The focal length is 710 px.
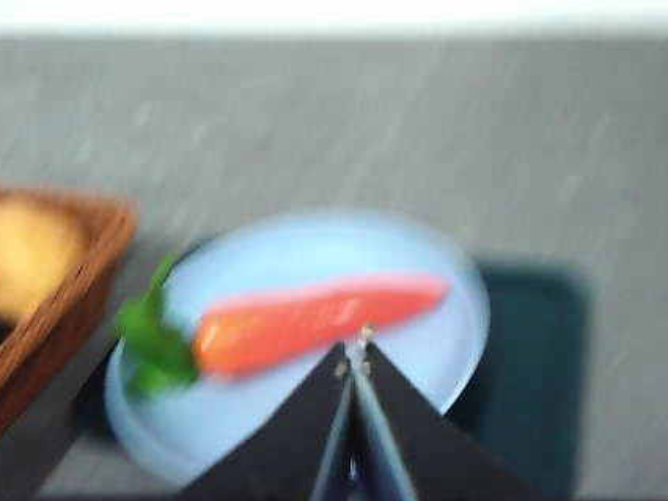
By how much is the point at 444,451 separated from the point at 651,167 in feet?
1.574

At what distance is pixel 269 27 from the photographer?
32.05 inches

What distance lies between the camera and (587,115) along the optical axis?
0.577m

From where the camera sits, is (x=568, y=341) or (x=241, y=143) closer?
(x=568, y=341)

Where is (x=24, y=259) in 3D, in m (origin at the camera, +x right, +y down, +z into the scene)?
(-0.178, 0.005, 0.416)

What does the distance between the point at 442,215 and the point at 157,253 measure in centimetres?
20.6

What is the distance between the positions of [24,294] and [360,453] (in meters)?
0.348

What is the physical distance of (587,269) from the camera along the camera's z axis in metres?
0.434

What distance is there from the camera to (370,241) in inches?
17.48

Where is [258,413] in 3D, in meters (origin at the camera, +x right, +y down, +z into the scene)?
(-0.039, 0.085, 0.373)

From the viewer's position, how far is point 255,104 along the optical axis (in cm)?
68.2

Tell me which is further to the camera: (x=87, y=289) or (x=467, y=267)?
(x=467, y=267)

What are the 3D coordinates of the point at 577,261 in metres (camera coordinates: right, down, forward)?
(0.153, 0.007, 0.441)

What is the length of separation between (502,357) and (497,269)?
0.072m

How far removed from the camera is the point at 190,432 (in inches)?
14.53

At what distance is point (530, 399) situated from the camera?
0.360 meters

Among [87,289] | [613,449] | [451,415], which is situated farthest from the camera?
[87,289]

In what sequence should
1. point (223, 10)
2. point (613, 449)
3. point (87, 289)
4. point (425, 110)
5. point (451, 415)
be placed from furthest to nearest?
point (223, 10), point (425, 110), point (87, 289), point (451, 415), point (613, 449)

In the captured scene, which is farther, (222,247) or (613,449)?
(222,247)

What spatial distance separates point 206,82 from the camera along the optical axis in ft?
2.420

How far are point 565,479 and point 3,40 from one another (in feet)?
2.949

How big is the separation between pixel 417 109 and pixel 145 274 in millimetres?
282

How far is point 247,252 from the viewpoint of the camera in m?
0.453
